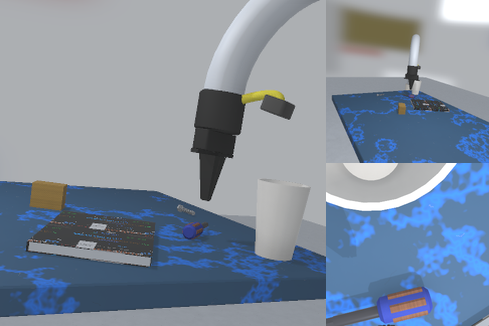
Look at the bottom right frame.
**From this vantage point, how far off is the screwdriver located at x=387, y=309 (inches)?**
approx. 8 inches

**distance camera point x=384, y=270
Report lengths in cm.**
approx. 21 centimetres

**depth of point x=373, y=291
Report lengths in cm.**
approx. 21 centimetres

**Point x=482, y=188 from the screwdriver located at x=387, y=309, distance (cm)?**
approx. 12 centimetres

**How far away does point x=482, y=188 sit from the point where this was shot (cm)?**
approx. 21 centimetres

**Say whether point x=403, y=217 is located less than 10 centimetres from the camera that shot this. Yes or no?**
no

